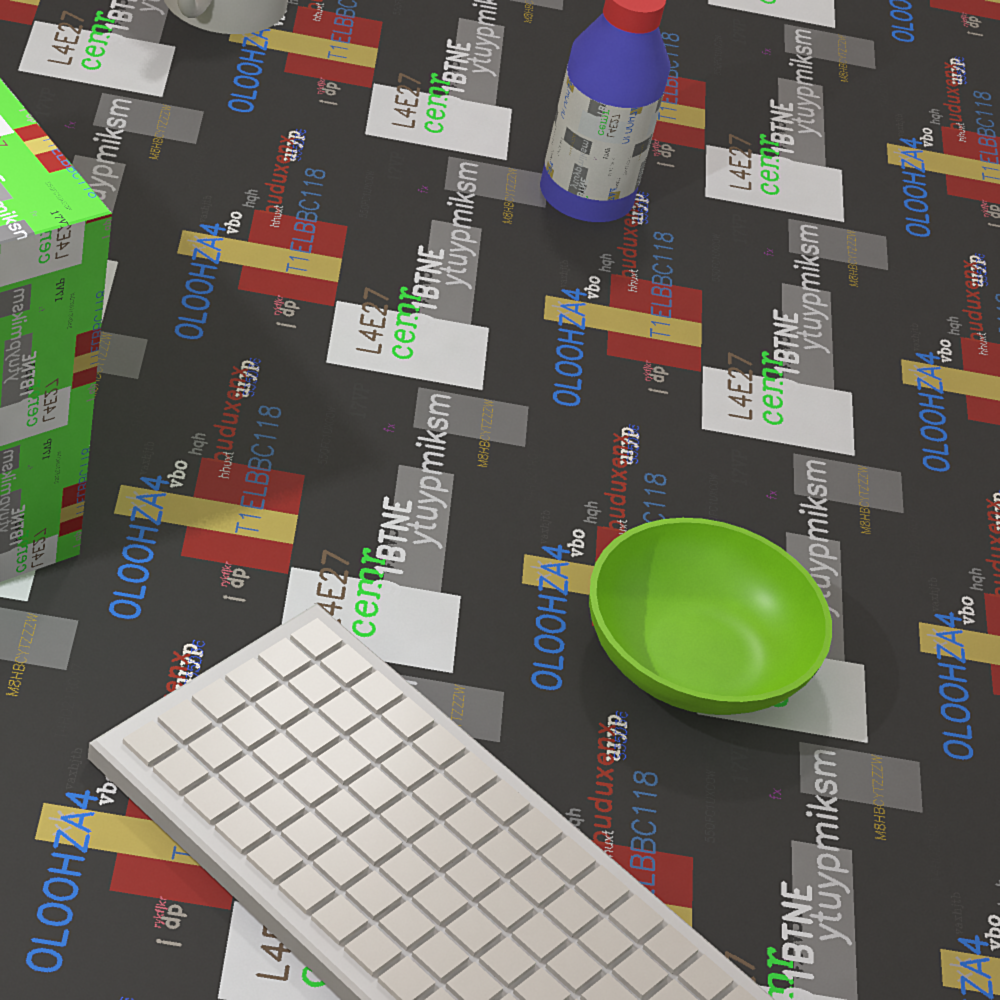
<question>Depth estimate for the point at x=921, y=912, please. Tell me briefly.</question>
<answer>Around 112.9cm.</answer>
<question>Seen from the camera, which is farther off, the bottle located at x=607, y=112 or the point at x=322, y=622? Answer in a sentence.</question>
<answer>The farther one is the bottle located at x=607, y=112.</answer>
<question>The bowl located at x=708, y=615 is how far from the bottle located at x=607, y=112? Tell me briefly.</question>
<answer>About 29.6cm apart.</answer>
<question>Now determine: the point at x=187, y=836 or the point at x=776, y=10, which is farther from the camera? Tell me briefly.</question>
<answer>The point at x=776, y=10, by depth.</answer>
<question>How far apart are the point at x=217, y=705 and the point at x=921, y=912 in real space, point to point? Answer in a sentence.</question>
<answer>That's roughly 31.1cm.</answer>
<question>Any idea how far the point at x=776, y=10 is from the point at x=322, y=622? Tell me briefly.</question>
<answer>Looks like 61.1cm.</answer>
<question>What is the direct line distance between the point at x=317, y=990 and the point at x=187, y=836? Tell me briefly.</question>
<answer>8.4cm</answer>
